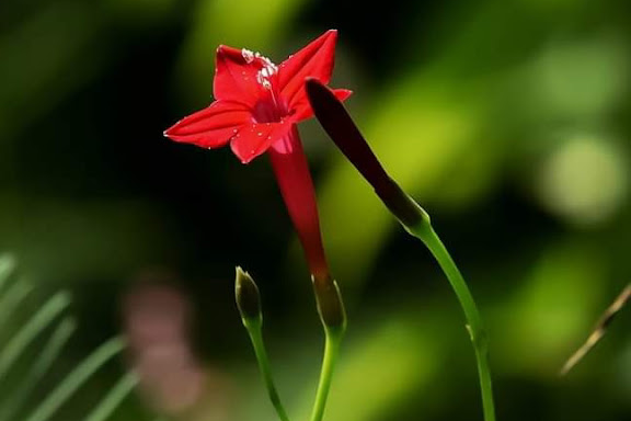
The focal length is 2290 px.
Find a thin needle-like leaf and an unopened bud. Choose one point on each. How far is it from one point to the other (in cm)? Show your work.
Thin needle-like leaf: pixel (38, 419), depth ≈ 28.9 cm
Unopened bud: pixel (362, 154), depth ≈ 26.3 cm
Offset across the image ≈ 5.2 cm
Depth offset = 28.9 - 26.3 = 2.6 cm
Straight-line distance = sqrt(offset across the image^2 + depth offset^2) = sqrt(5.2^2 + 2.6^2) = 5.8 cm
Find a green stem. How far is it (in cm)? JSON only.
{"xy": [270, 382], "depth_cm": 25.8}
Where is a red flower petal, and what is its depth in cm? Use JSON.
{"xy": [210, 125], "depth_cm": 26.6}
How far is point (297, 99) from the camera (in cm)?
26.7
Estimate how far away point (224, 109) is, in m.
0.265
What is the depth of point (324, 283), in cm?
27.2
